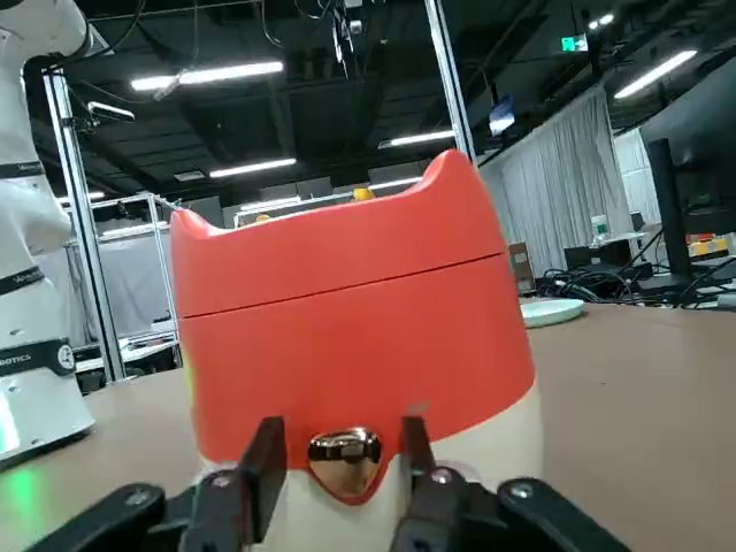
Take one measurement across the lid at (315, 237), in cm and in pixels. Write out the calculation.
Actual span ≈ 14.1 cm
Opposite edges: (173, 269), (490, 199)
Span in the image = √((490 − 173)² + (269 − 199)²) = 325 px
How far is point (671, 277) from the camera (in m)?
0.94
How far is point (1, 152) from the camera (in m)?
0.63
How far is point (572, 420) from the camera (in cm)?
36.7
